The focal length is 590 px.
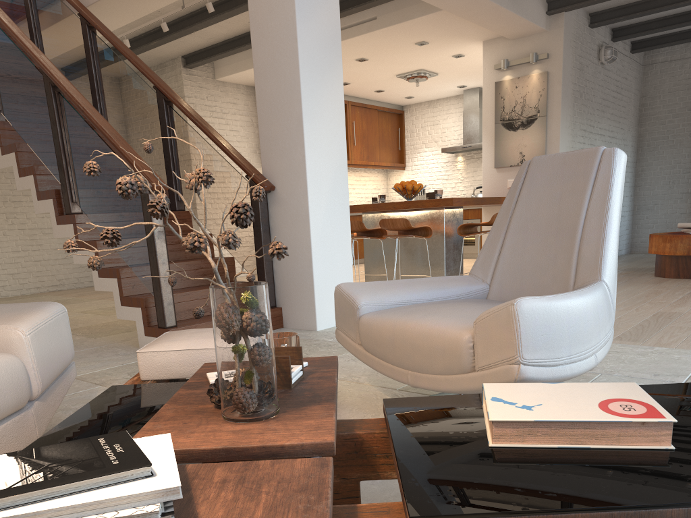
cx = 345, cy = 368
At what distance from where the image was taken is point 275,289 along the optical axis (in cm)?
448

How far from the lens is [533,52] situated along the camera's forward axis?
6.87 metres

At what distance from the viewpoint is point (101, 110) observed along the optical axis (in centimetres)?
531

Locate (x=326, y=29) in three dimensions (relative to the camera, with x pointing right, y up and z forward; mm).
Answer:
(-127, 2319, 4018)

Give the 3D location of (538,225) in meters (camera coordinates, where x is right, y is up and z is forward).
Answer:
(0.79, 0.59, 2.41)

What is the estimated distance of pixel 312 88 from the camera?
3.98 meters

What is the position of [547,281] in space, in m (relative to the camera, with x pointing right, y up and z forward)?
(0.80, 0.35, 2.33)

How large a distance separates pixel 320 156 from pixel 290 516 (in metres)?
3.72

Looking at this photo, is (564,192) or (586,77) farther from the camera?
(586,77)

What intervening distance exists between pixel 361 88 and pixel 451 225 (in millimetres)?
4802

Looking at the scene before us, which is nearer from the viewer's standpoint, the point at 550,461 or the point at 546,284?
the point at 550,461

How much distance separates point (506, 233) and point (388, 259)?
3825mm

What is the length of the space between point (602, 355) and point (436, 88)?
905 cm

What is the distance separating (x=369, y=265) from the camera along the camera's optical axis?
21.2ft

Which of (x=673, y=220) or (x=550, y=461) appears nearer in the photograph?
(x=550, y=461)

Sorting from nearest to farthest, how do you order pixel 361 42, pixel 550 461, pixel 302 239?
pixel 550 461, pixel 302 239, pixel 361 42

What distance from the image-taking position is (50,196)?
435 centimetres

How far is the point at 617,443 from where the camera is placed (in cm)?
108

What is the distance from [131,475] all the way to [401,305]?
5.76 ft

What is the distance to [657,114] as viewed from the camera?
9064 millimetres

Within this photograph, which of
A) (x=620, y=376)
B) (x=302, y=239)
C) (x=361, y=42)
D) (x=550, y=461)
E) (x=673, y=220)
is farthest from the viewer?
(x=673, y=220)

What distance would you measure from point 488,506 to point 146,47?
779 centimetres

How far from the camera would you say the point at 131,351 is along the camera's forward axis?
156 inches
